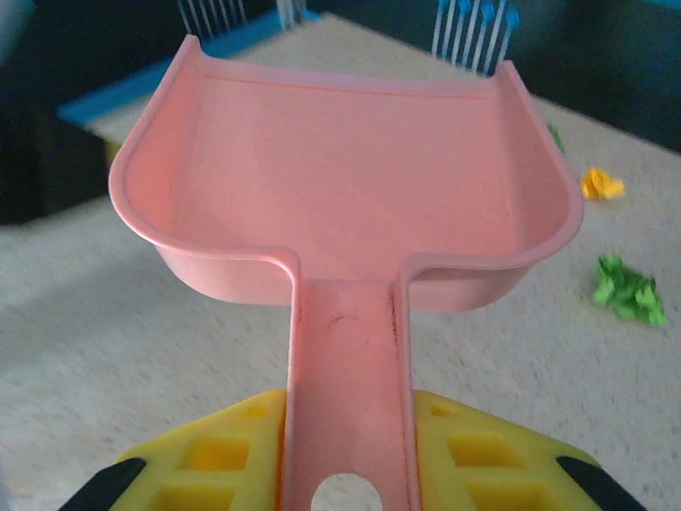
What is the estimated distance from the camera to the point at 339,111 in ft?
0.572

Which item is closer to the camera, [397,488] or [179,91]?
[397,488]

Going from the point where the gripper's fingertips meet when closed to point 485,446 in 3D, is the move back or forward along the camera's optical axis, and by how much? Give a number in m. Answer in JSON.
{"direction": "back", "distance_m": 0.022}

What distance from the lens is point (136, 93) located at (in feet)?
2.098

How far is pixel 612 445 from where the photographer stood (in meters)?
0.304

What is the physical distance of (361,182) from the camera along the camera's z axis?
0.158 metres

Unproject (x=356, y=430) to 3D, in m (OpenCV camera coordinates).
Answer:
(0.003, 0.033, 0.081)

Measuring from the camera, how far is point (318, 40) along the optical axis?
69.2 cm

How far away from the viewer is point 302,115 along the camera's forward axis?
0.565 ft

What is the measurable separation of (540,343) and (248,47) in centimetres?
65.5

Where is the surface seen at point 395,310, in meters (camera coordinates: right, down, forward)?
(0.012, 0.012, 0.096)

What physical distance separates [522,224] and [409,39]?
2.052ft

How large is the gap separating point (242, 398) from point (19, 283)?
270 millimetres

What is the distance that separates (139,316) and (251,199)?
291mm

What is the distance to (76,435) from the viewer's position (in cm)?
32.3

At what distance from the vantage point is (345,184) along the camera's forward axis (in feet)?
0.516

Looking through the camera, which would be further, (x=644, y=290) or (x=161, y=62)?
(x=161, y=62)

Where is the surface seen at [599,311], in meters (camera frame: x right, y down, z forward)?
(0.230, 0.046, 0.369)

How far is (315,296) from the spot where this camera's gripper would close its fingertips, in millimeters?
28

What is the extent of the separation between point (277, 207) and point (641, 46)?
515 millimetres

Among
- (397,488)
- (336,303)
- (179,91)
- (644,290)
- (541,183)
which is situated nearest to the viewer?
(397,488)

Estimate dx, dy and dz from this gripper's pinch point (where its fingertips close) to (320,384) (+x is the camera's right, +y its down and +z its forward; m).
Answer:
(-0.006, -0.009, -0.007)

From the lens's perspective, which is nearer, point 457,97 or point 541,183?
point 541,183

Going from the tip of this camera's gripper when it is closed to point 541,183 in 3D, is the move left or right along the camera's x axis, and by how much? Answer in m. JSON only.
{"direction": "right", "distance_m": 0.063}

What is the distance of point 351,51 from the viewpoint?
665 mm

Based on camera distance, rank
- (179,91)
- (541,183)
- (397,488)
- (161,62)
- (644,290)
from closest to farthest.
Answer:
(397,488)
(541,183)
(179,91)
(644,290)
(161,62)

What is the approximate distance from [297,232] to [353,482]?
0.228 metres
